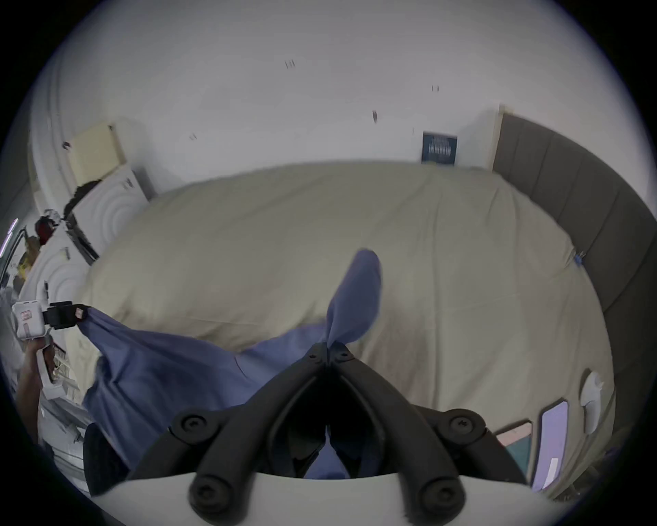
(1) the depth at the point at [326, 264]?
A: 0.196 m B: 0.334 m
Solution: B
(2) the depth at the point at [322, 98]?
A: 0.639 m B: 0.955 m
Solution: A
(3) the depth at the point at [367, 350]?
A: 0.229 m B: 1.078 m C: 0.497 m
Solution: A
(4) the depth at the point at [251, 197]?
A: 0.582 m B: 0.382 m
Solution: A
